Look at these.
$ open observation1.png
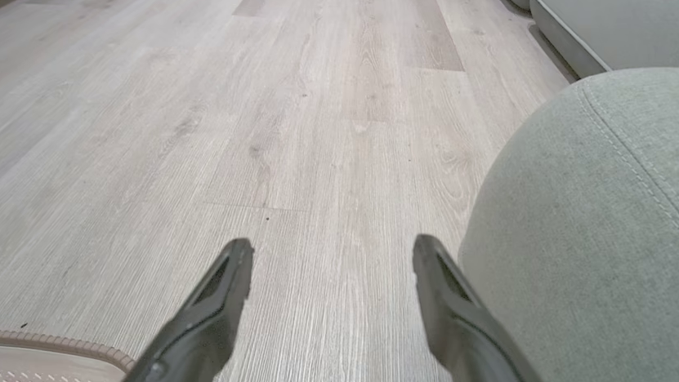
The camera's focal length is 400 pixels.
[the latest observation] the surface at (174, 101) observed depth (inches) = 37.0
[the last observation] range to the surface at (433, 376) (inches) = 19.4
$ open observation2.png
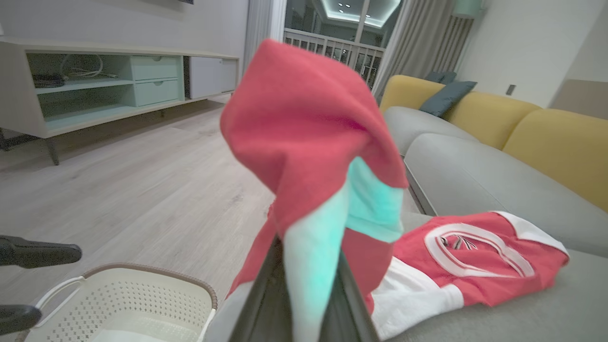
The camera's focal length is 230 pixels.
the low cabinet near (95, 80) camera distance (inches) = 47.6
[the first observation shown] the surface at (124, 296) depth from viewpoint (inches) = 21.5
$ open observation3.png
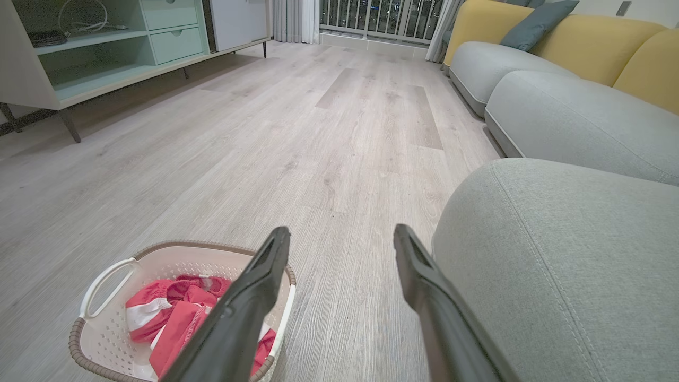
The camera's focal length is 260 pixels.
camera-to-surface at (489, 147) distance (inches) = 55.1
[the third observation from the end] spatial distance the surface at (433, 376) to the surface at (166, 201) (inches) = 19.3
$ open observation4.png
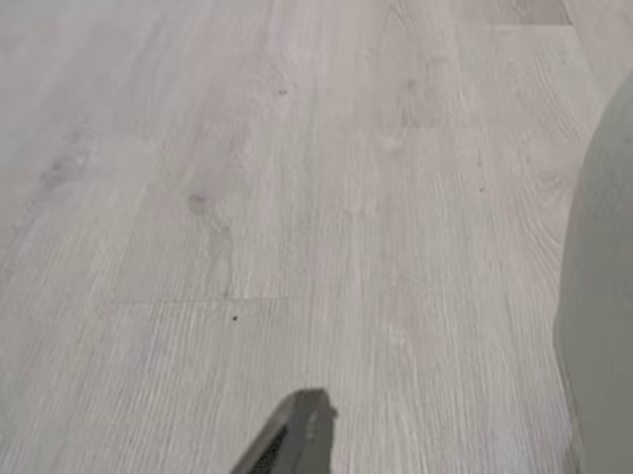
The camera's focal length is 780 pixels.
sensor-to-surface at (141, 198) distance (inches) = 36.3
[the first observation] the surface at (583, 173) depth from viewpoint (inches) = 10.9
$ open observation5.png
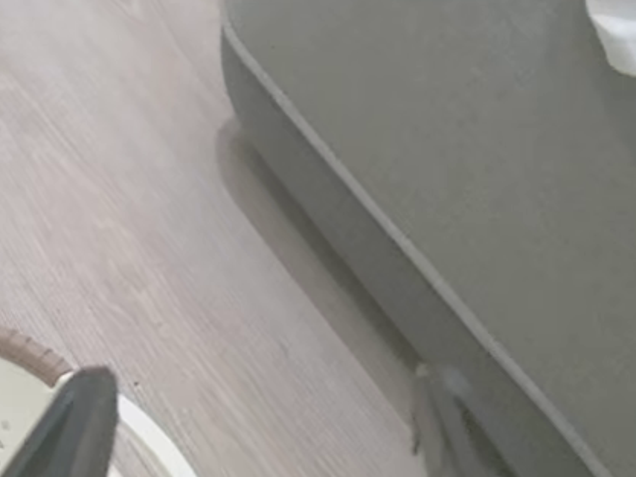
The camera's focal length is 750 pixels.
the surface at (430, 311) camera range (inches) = 20.5
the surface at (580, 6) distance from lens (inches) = 15.8
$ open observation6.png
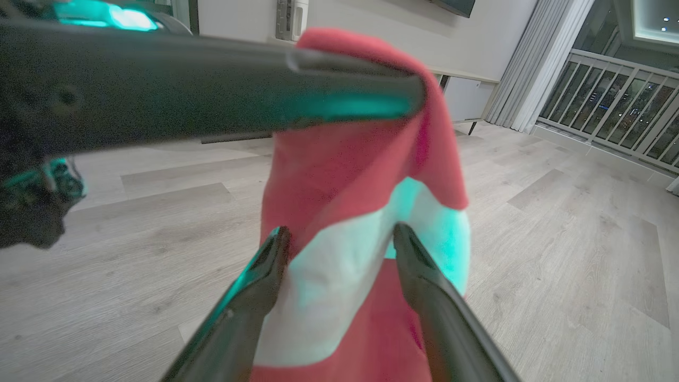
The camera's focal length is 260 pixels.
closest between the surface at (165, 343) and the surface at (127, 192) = surface at (165, 343)
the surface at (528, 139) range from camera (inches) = 118.3
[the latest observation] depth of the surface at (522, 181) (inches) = 70.3
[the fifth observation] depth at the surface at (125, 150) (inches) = 24.6
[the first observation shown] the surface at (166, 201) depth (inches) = 27.0
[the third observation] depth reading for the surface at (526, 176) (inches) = 16.5
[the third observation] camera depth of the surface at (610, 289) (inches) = 9.7
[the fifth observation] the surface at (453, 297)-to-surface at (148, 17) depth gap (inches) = 10.7
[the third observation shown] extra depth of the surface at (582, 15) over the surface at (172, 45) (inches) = 14.7
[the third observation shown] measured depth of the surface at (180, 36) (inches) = 56.9
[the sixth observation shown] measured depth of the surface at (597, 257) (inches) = 45.8
